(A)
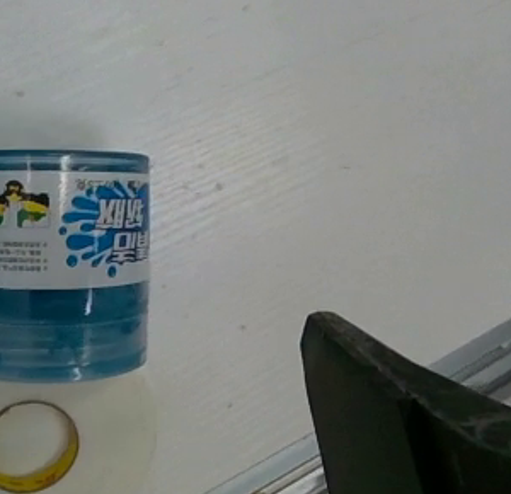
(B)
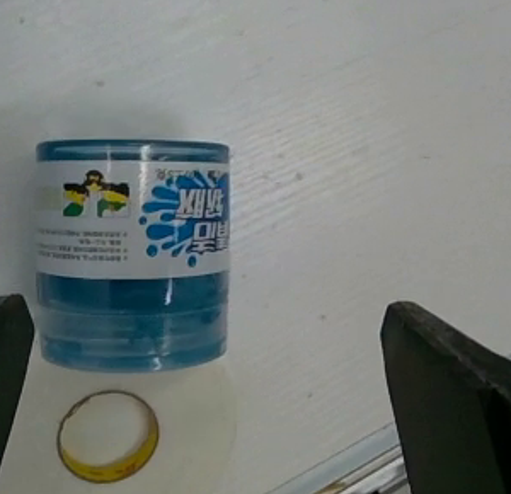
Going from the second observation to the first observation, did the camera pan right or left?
right

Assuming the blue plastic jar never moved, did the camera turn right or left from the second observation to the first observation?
right

